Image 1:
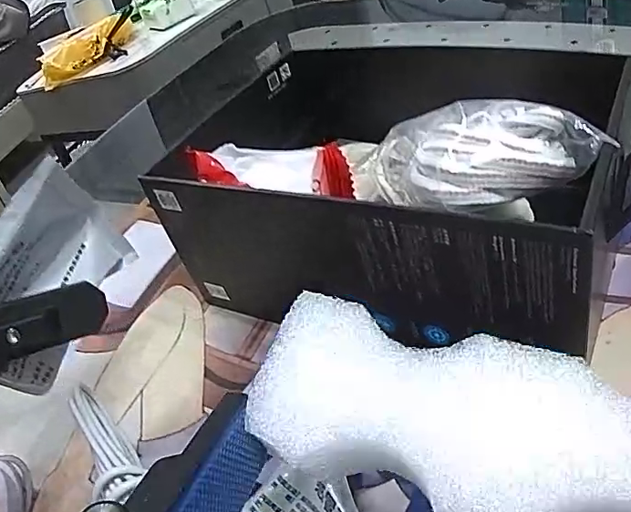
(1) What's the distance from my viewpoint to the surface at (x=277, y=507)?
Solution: 6.8 inches
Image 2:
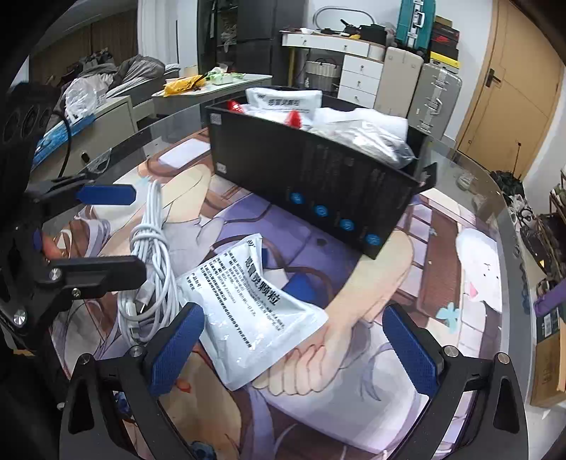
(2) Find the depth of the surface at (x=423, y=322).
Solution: 4.7 inches
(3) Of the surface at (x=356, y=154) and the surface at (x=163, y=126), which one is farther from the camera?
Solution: the surface at (x=163, y=126)
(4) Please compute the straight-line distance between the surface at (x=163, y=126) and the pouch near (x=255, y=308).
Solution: 16.3 inches
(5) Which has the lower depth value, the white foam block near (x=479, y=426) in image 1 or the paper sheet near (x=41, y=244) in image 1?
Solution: the white foam block
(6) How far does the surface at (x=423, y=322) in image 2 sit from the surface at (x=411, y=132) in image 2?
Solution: 6.9 inches
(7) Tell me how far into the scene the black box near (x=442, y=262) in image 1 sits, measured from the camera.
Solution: 6.4 inches
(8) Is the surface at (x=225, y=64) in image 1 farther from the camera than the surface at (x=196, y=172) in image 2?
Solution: yes
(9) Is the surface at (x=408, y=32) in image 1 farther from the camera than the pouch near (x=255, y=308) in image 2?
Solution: yes
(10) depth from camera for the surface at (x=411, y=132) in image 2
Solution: 6.8 inches
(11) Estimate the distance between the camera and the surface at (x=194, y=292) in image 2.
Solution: 4.9 inches
